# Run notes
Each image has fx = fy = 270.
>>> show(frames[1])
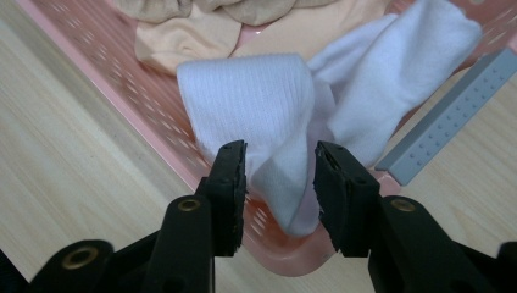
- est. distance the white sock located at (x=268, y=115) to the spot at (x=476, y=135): 17.1 cm
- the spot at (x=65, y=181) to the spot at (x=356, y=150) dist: 21.2 cm
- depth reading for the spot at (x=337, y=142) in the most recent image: 12.3 cm
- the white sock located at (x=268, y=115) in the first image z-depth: 12.6 cm
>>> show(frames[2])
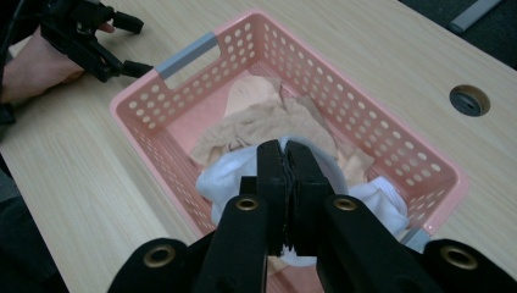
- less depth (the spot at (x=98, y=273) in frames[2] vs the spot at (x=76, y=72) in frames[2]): the spot at (x=98, y=273) in frames[2]
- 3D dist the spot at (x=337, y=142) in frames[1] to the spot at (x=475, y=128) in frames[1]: 14.4 cm
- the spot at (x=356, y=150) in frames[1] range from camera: 12.2 cm
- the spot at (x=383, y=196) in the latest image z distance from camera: 22.6 cm
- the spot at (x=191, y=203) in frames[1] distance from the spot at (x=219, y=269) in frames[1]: 14.1 cm
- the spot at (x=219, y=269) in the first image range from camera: 19.1 cm
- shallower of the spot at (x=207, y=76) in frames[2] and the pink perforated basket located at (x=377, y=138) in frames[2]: the pink perforated basket located at (x=377, y=138) in frames[2]
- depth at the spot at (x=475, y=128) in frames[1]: 19.5 cm
